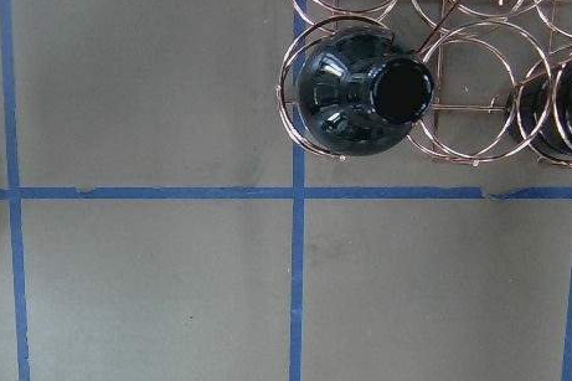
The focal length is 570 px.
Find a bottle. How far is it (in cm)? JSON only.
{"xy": [366, 91], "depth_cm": 23.1}
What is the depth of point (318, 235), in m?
0.489
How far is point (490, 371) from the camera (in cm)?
50.2
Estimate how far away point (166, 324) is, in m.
0.506
